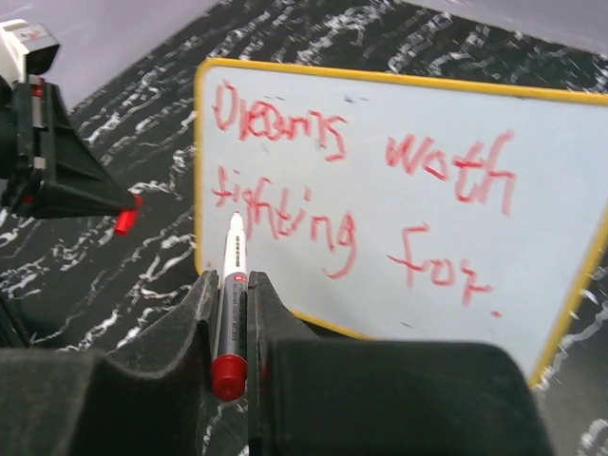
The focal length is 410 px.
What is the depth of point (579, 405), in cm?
30.9
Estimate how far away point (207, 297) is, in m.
0.113
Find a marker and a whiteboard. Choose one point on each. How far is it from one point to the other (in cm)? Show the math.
Marker: pixel (229, 365), depth ~ 9.2 cm
Whiteboard: pixel (427, 192), depth ~ 28.2 cm
Gap in the image plane ~ 13.6 cm
Depth gap = 28.2 - 9.2 = 19.0 cm
Distance = sqrt(gap in the image plane**2 + depth gap**2) = sqrt(13.6**2 + 19.0**2) = 23.4 cm
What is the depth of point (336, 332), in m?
0.372
